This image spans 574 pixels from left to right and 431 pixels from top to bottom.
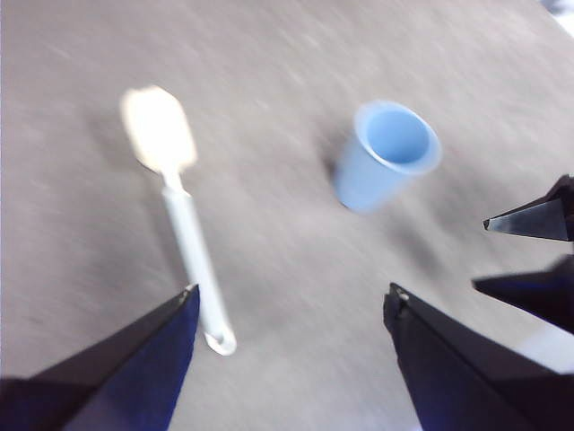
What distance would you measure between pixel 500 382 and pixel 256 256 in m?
0.358

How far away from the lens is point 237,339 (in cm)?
37.8

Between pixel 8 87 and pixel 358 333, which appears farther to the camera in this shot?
pixel 8 87

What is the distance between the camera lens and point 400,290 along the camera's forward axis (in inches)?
5.00

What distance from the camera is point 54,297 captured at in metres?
0.357

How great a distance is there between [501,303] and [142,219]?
1.341 ft

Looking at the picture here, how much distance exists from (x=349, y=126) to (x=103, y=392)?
1.679 feet

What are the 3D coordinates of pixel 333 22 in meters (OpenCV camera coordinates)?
(0.063, -0.310, 0.656)

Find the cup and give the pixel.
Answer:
(382,157)

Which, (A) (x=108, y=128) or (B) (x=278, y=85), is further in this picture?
(B) (x=278, y=85)

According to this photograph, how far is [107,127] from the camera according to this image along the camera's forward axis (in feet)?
1.495

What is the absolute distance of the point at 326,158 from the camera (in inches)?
20.24

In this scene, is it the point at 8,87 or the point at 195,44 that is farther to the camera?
the point at 195,44

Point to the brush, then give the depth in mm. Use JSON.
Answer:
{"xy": [179, 206], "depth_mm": 402}

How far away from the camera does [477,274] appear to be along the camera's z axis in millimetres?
483

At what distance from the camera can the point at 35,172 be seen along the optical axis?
0.409 meters

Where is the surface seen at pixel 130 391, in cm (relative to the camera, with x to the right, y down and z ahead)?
(-3.5, 3.7, 8.7)

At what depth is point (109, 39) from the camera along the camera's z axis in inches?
20.48

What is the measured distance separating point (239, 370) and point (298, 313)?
3.07 inches
